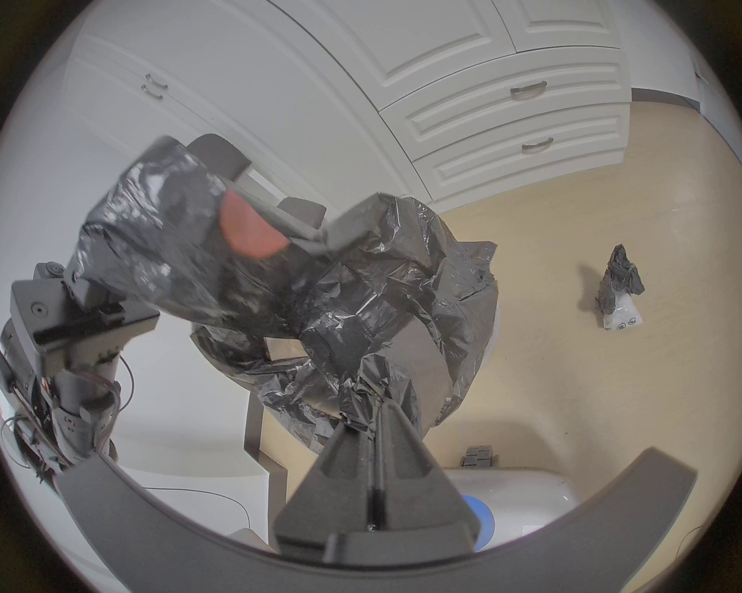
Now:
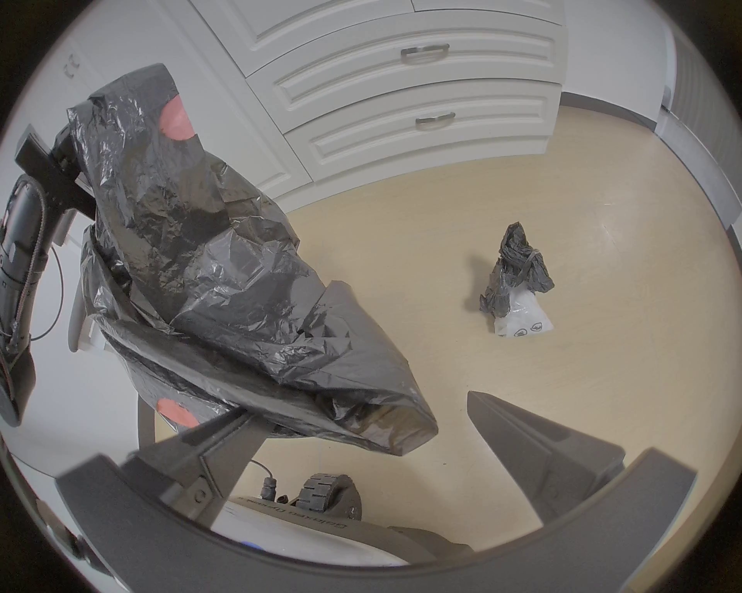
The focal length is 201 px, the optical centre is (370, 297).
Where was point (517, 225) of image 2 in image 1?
[621, 246]
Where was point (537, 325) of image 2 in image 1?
[632, 319]
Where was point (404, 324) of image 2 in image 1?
[534, 323]
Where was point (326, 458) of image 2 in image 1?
[469, 436]
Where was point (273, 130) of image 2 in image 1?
[402, 158]
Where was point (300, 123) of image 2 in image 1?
[427, 152]
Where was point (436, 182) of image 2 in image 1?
[540, 198]
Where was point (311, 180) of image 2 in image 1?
[431, 199]
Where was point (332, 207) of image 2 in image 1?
[450, 222]
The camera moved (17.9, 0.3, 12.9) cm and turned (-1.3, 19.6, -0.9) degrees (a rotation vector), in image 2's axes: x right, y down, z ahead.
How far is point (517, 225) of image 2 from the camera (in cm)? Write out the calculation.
Match in image 1: (621, 246)
Lens distortion: too large to triangulate
Estimated depth ≈ 23.2 cm
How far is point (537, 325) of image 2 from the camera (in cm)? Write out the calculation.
Match in image 1: (632, 319)
Lens distortion: too large to triangulate
Estimated depth ≈ 28.1 cm
